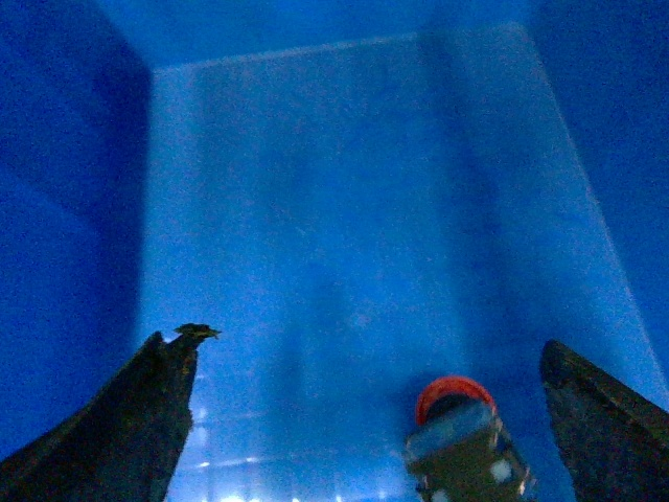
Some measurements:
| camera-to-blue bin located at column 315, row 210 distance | 28.0 cm. |
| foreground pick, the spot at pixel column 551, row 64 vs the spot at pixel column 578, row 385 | The spot at pixel column 578, row 385. |
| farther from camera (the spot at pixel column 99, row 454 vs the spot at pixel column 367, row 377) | The spot at pixel column 367, row 377. |
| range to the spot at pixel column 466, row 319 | 24.5 cm. |
